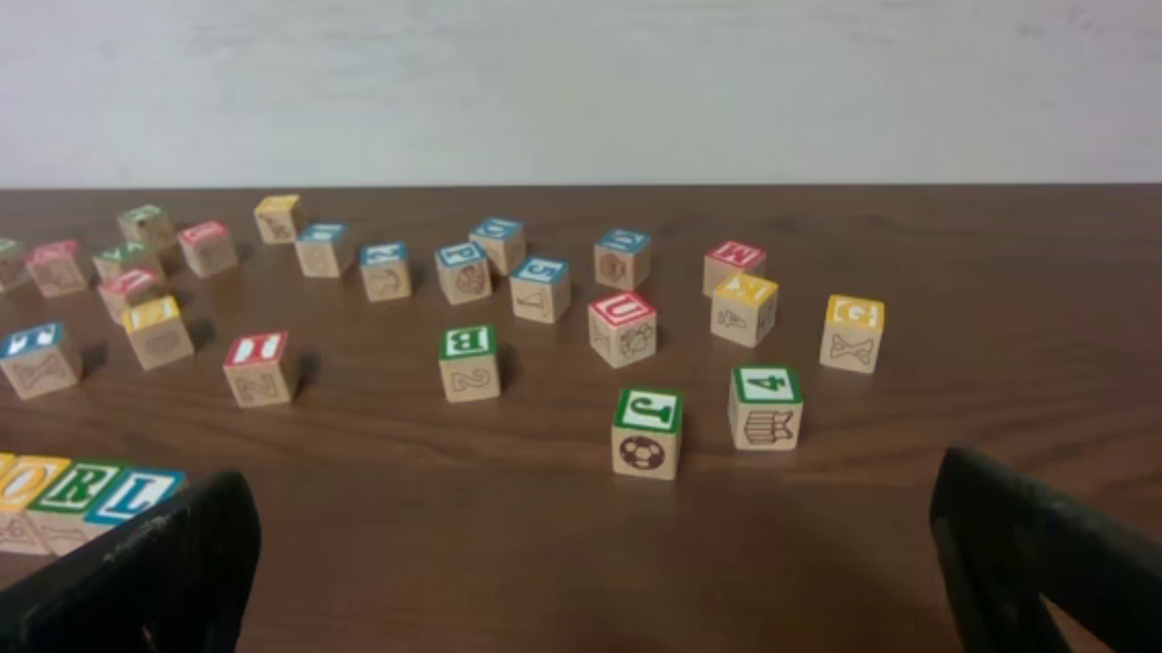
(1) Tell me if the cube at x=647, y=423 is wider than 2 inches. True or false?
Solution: False
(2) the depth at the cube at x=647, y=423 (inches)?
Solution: 12.2
